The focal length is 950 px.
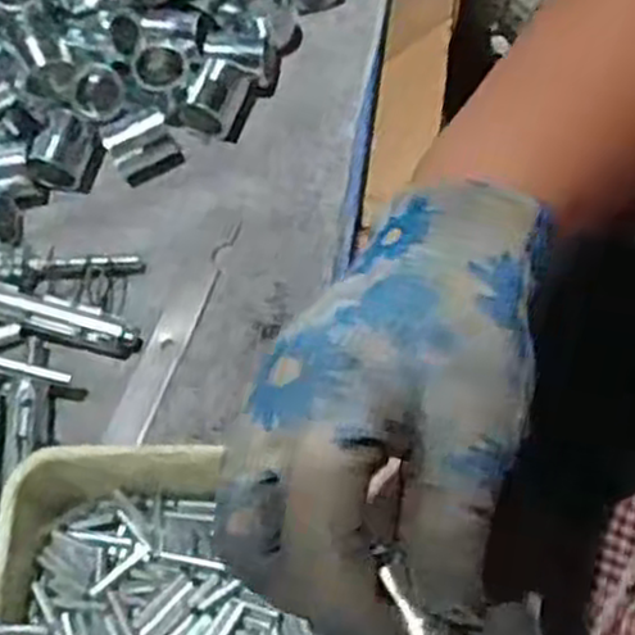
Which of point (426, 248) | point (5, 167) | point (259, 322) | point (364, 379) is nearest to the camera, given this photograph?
point (364, 379)

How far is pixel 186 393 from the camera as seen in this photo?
463mm

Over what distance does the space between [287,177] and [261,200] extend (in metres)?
0.02

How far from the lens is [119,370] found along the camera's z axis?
0.47 m

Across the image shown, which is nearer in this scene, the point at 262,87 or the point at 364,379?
the point at 364,379

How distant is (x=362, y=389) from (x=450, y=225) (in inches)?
2.42

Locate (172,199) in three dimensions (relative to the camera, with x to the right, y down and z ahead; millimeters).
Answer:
(-76, -63, 507)

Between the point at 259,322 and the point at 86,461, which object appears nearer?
the point at 86,461

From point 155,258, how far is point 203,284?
0.03 m

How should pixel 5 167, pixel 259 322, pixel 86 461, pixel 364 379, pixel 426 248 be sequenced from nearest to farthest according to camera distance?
1. pixel 364 379
2. pixel 426 248
3. pixel 86 461
4. pixel 259 322
5. pixel 5 167

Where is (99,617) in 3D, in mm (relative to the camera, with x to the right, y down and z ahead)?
(-88, 121, 402)

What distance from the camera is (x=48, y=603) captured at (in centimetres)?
40.5

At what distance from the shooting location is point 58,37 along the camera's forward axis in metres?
0.52

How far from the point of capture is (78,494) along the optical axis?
423 millimetres

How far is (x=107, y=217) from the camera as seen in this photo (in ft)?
1.67

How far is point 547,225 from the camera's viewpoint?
0.28 metres

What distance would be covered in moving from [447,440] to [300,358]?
4.6 centimetres

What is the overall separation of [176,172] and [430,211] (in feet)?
0.84

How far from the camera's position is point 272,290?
47.4cm

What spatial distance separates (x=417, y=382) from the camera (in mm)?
253

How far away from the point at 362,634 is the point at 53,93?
37.1 cm

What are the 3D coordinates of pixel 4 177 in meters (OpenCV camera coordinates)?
(-0.163, -0.074, 0.510)
